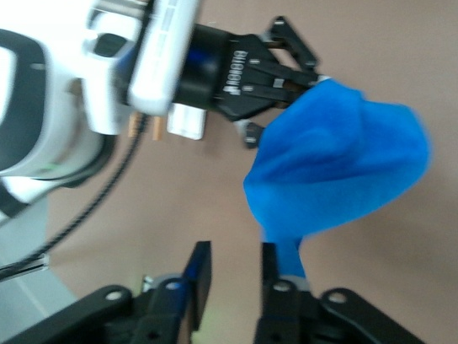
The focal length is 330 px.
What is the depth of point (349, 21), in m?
0.527
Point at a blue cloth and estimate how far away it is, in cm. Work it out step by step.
Pixel: (338, 154)
Edge pixels: (281, 114), (365, 214)
Size in the image = √((365 - 281)² + (214 - 114)²) = 131 px
Physical size ≈ 7.9 cm
Depth = focal length × physical size / size in the image = 330 × 7.9 / 131 = 19.9 cm
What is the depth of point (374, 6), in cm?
50.4
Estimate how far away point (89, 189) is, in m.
1.020
